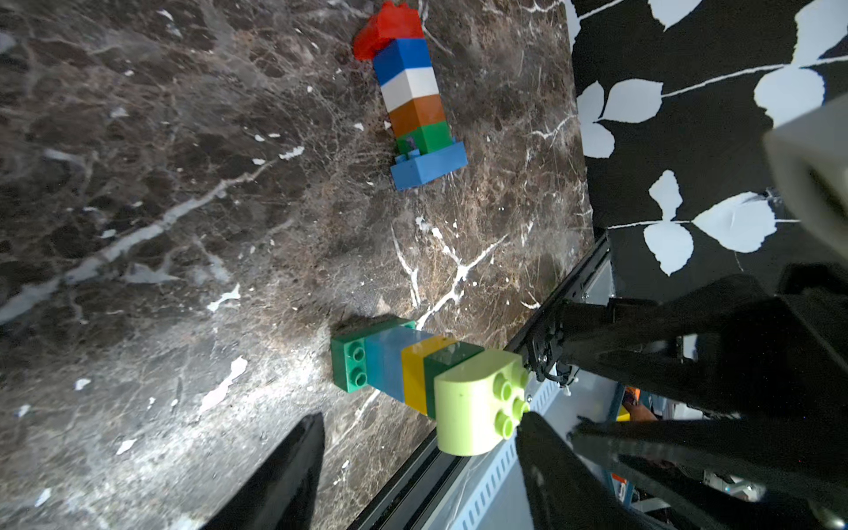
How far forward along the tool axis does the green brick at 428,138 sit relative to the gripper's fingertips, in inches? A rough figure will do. 7
